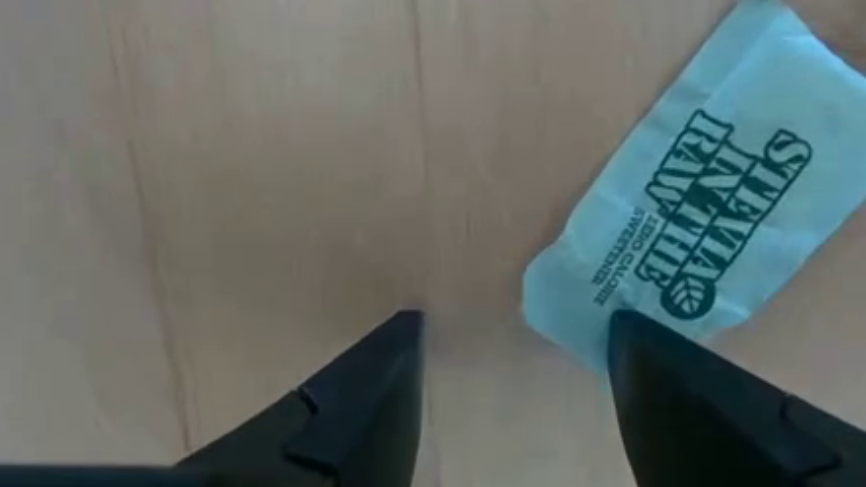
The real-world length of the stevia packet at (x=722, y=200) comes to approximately 5.9cm.
